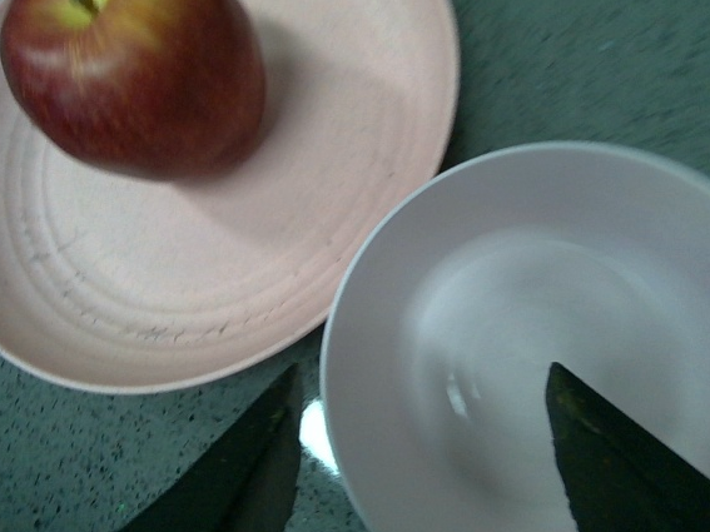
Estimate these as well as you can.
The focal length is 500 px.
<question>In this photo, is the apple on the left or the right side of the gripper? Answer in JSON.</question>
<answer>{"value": "left"}</answer>
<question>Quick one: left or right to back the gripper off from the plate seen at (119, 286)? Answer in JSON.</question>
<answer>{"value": "right"}</answer>
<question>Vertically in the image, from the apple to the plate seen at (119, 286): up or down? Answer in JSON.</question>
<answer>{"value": "down"}</answer>
